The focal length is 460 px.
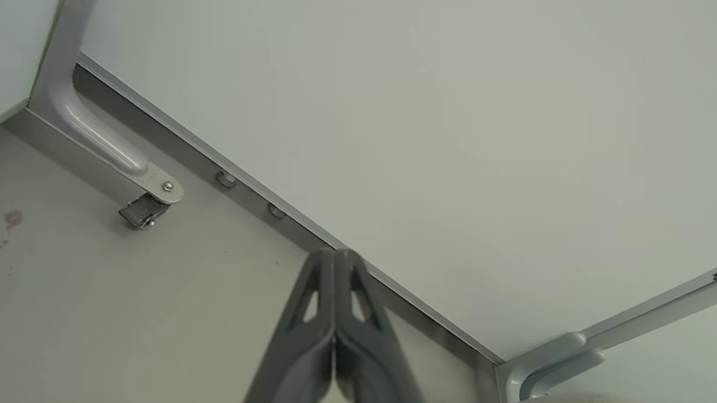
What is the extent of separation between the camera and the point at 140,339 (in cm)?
51.7

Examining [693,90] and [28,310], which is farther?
[693,90]

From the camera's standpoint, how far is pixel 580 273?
775 millimetres

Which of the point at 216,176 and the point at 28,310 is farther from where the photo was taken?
the point at 216,176

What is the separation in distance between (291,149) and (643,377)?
2.728 ft

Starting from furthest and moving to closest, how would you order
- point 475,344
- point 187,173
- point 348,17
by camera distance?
point 475,344 → point 187,173 → point 348,17

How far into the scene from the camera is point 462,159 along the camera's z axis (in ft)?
2.190

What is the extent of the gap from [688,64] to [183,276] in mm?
692

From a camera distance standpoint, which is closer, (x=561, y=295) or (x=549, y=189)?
(x=549, y=189)

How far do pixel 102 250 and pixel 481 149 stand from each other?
1.732 feet

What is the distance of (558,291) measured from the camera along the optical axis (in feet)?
2.630

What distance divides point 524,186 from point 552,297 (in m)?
0.251

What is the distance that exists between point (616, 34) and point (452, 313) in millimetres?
519

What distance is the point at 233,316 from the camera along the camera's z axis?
2.072ft

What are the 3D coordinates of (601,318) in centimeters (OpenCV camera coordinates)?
(43.8, 21.1, 83.0)

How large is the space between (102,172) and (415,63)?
45.5cm

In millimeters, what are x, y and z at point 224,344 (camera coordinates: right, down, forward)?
(-182, 194, 592)

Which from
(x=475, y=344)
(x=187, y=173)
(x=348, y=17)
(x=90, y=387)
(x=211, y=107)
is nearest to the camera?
(x=90, y=387)

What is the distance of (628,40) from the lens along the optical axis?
1.836ft

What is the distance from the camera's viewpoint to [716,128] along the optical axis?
615 millimetres

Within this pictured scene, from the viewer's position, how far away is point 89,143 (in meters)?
0.536

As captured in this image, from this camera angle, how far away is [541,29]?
56.0 cm

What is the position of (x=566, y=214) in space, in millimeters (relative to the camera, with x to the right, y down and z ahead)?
(314, 20, 709)
